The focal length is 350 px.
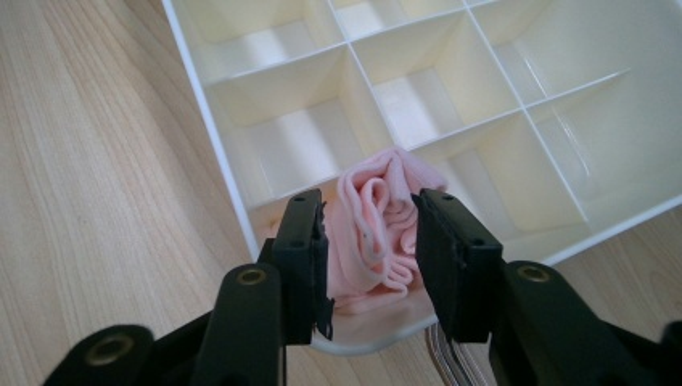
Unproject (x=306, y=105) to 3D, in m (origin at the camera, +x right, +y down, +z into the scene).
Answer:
(-0.019, -0.049, 0.196)

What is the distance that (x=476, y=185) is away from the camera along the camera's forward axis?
19.7 centimetres

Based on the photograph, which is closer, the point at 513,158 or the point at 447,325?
the point at 447,325

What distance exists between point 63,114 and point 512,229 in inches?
9.99

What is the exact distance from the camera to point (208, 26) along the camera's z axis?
0.192 m

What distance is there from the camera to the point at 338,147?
196mm

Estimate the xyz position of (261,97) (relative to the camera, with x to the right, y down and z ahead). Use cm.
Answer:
(-3.9, -4.7, 17.1)

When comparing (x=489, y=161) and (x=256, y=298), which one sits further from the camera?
(x=489, y=161)

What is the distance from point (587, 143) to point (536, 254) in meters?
0.104

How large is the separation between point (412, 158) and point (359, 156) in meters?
0.069

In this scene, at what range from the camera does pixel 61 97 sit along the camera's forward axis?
192mm

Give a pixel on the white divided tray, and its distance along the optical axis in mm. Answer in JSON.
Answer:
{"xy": [515, 121], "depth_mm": 165}

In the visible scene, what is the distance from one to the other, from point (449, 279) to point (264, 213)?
0.089m

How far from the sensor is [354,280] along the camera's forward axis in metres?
0.140

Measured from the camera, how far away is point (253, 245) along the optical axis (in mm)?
91

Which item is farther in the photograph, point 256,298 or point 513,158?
point 513,158

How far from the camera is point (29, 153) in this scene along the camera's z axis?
18.3 cm

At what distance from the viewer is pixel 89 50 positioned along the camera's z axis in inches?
7.89
